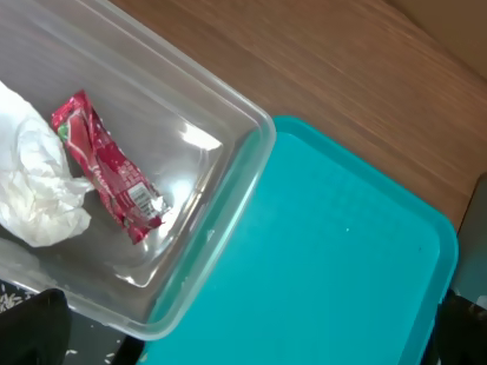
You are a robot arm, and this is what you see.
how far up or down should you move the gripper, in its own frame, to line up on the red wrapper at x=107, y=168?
6.4 centimeters down
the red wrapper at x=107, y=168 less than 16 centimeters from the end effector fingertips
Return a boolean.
false
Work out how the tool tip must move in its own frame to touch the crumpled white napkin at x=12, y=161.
18.7 centimeters left; 4.7 centimeters down; 19.6 centimeters forward
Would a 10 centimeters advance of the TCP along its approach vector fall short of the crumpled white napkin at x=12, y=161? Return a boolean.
true
